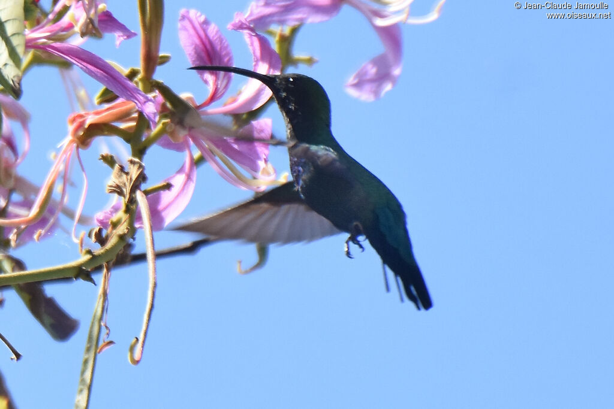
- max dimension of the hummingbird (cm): 11.4
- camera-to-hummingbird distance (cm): 42.6
